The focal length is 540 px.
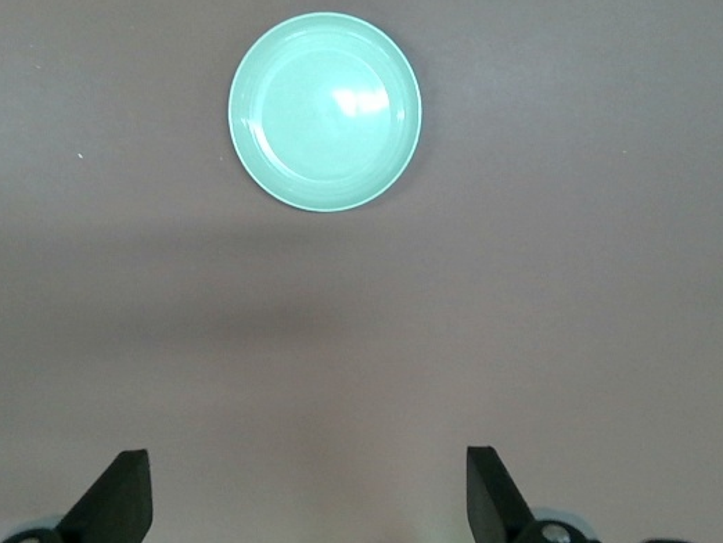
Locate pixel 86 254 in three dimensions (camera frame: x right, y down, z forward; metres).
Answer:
(-0.317, -0.020, 0.605)

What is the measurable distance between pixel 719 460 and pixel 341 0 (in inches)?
26.94

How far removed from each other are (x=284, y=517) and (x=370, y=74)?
0.543 meters

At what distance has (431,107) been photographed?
0.566 metres

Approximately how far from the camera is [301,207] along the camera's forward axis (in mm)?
568

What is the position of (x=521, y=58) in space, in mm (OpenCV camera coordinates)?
(165, -220, 553)

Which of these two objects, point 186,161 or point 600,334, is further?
point 600,334

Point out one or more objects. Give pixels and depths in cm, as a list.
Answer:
- green plate (324,112): 56.6 cm

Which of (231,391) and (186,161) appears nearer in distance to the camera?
(186,161)

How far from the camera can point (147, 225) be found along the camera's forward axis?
0.597 m

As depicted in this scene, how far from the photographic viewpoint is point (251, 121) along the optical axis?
56.2 cm

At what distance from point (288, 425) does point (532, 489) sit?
30.9 centimetres

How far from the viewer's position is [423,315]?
0.616 metres

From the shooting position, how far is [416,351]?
0.626 m

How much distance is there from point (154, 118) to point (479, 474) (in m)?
0.550

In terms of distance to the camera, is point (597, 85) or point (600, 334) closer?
point (597, 85)

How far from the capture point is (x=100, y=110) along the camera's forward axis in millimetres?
569

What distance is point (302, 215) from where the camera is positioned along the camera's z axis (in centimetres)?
59.2
